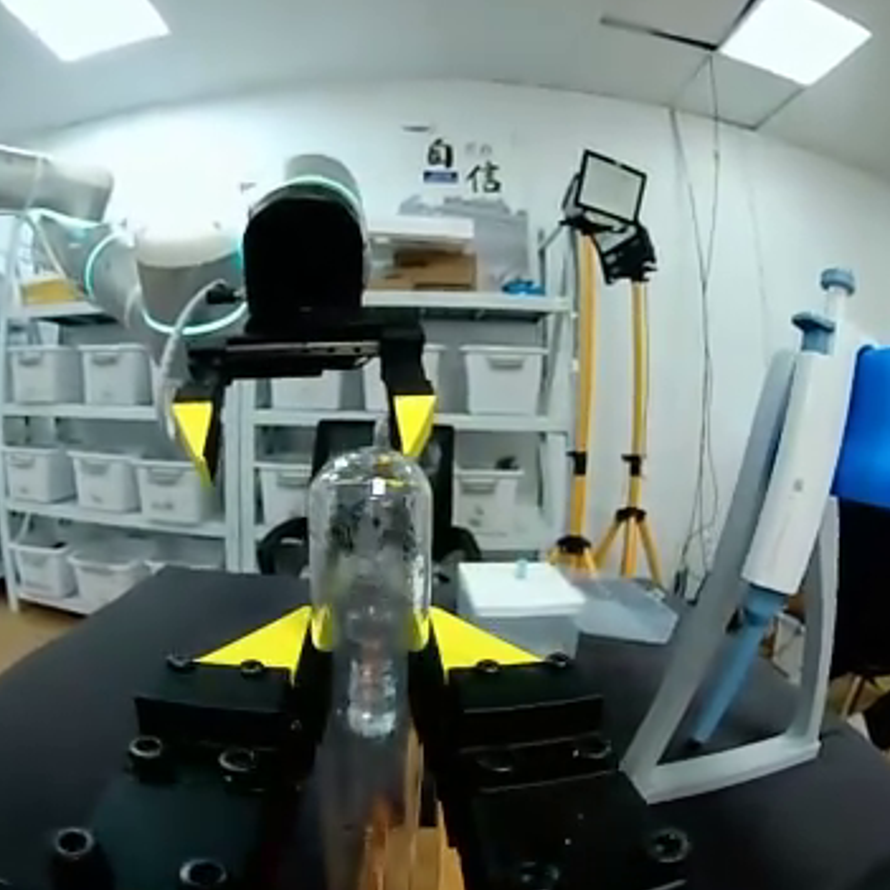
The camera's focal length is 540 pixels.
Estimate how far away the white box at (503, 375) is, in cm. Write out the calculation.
Real span ≈ 21.6 cm
Opposite edges: (502, 410), (504, 347)
Span in the image = √((504 - 502)² + (410 - 347)²) = 63 px
Depth = focal length · real span / span in the image = 540 · 21.6 / 63 = 185.1 cm
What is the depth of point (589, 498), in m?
2.211
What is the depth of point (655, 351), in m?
2.203
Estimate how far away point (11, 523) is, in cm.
201.5
